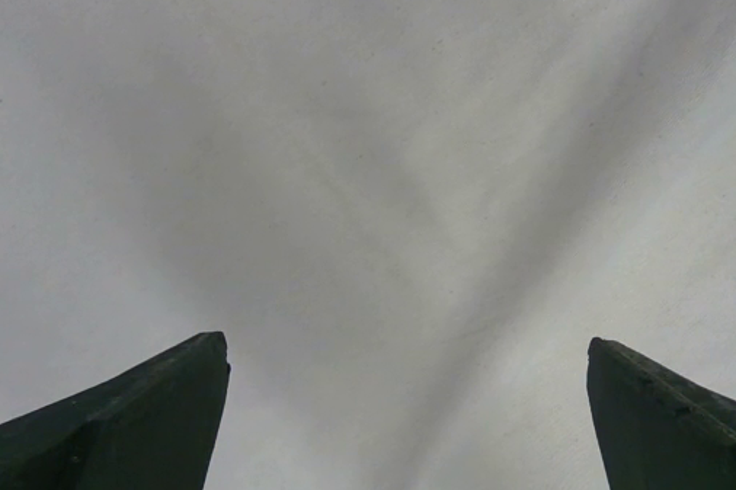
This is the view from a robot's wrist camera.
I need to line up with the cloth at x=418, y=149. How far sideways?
Right 3 millimeters
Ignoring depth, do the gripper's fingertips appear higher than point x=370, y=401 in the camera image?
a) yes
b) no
a
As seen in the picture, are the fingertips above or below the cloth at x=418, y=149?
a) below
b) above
a
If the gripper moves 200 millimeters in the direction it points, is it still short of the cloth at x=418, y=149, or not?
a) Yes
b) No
b
